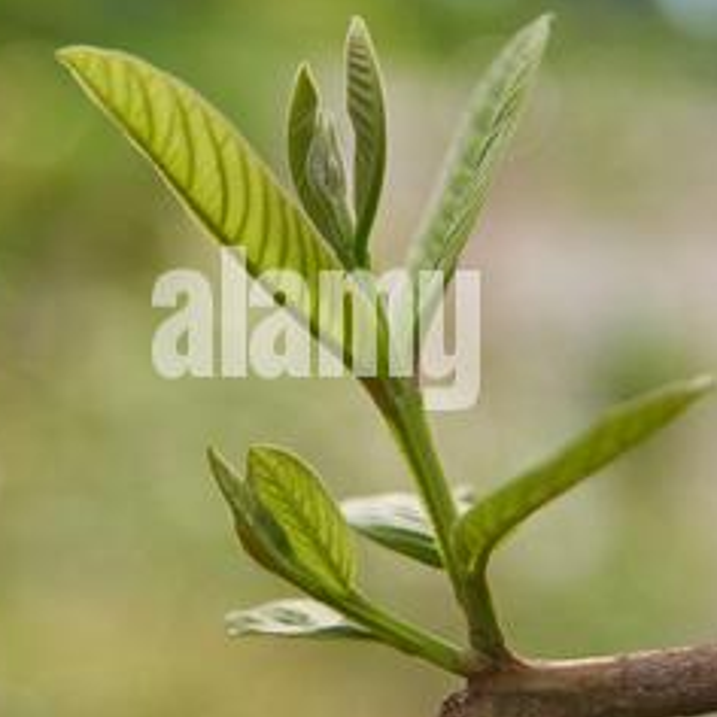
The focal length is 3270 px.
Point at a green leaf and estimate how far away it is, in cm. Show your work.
Position in the image: (217, 180)
Opposite edges: (95, 50), (347, 356)
Apparent span = √((347 − 95)² + (356 − 50)²) = 396 px
Real span ≈ 4.9 cm
Distance = focal length × real span / apparent span = 3270 × 4.9 / 396 = 40.5 cm
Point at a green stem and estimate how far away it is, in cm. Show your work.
Position in the image: (439, 508)
Opposite edges: (393, 381), (496, 657)
Apparent span = √((496 − 393)² + (657 − 381)²) = 295 px
Real span ≈ 3.6 cm
Distance = focal length × real span / apparent span = 3270 × 3.6 / 295 = 39.9 cm
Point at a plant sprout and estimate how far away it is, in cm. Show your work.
Position in the image: (341, 244)
Opposite edges: (299, 74), (463, 675)
Apparent span = √((463 − 299)² + (675 − 74)²) = 623 px
Real span ≈ 7.7 cm
Distance = focal length × real span / apparent span = 3270 × 7.7 / 623 = 40.4 cm
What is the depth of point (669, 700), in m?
0.38
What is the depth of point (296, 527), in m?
0.41
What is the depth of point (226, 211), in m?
0.40
